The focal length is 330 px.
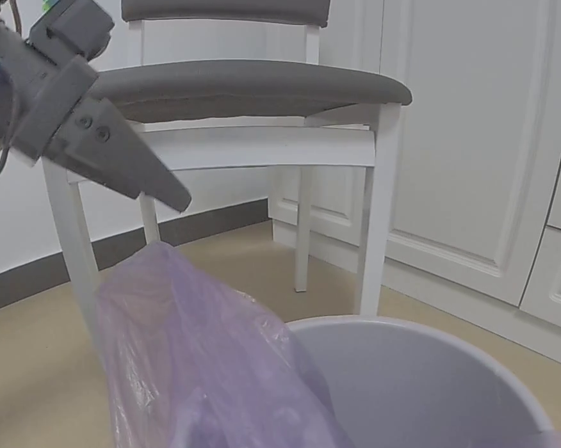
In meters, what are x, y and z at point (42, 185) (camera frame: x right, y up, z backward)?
(-0.655, 0.138, -0.847)

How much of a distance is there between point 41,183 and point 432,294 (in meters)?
1.06

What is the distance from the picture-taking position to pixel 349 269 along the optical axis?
90.8 centimetres

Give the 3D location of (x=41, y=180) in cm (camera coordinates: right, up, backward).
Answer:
(-65.5, 15.2, -84.5)

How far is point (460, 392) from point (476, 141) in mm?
527

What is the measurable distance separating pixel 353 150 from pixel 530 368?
0.54m

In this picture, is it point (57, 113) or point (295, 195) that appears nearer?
point (57, 113)

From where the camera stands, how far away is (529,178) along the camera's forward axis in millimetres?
509

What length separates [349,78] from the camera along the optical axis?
31.4cm

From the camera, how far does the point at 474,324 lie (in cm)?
63.4

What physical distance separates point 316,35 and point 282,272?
0.58 m

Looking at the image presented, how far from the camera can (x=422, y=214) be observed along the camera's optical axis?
2.285 ft

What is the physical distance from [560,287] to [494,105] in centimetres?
35.9

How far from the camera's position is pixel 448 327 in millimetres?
637

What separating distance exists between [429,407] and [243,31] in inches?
49.30

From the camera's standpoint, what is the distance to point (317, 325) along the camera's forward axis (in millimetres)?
254

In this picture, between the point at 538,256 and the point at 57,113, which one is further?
the point at 538,256

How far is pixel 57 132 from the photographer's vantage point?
0.14 meters

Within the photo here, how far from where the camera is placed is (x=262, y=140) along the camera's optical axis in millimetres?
333

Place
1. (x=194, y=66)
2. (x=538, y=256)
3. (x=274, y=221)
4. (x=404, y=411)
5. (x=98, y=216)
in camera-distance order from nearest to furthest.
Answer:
1. (x=404, y=411)
2. (x=194, y=66)
3. (x=538, y=256)
4. (x=98, y=216)
5. (x=274, y=221)

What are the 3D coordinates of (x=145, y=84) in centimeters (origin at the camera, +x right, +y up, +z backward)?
(-11.6, 12.4, -28.2)

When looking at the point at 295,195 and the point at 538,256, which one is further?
the point at 295,195

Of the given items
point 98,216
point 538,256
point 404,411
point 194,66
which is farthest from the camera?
point 98,216
